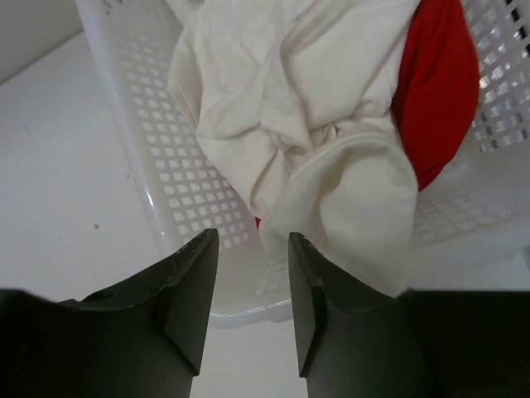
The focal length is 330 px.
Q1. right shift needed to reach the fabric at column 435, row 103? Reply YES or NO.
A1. YES

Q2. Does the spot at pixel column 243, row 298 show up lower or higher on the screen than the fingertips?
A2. lower

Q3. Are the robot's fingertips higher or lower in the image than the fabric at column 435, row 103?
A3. lower

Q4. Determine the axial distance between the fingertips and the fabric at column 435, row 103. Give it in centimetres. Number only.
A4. 9.3

